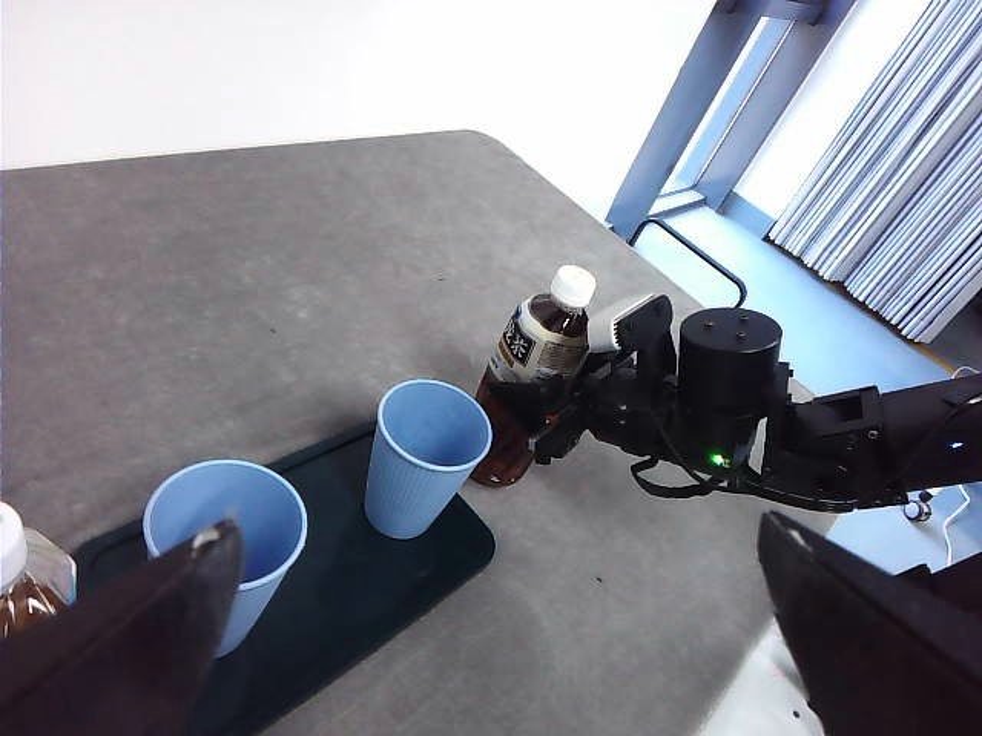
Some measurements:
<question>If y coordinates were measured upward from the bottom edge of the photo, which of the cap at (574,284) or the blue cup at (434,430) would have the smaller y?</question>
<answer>the blue cup</answer>
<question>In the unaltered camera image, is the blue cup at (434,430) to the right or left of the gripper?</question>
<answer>left</answer>
